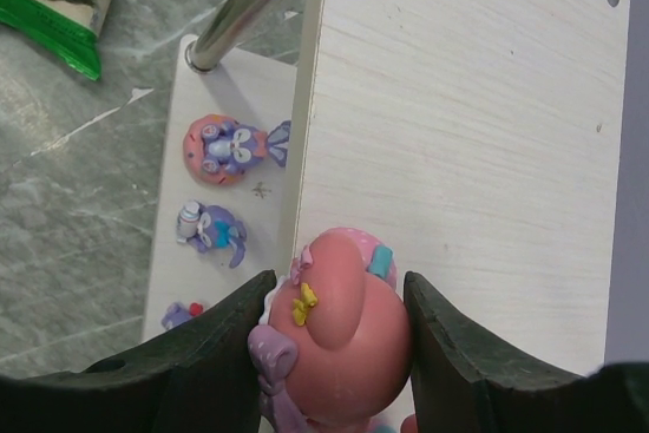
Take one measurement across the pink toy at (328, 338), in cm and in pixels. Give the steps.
Physical span ≈ 4.0 cm
Edge pixels: (251, 353), (408, 324)
Apparent span = √((408 − 251)² + (353 − 324)²) = 160 px
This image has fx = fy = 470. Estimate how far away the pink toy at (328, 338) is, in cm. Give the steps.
Distance from the camera = focal length × physical span ÷ apparent span = 470 × 4.0 ÷ 160 = 11.8 cm
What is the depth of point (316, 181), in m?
0.164
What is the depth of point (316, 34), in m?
0.164
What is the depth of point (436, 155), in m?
0.193
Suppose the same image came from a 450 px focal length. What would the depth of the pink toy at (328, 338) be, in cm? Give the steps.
Distance from the camera = focal length × physical span ÷ apparent span = 450 × 4.0 ÷ 160 = 11.2 cm
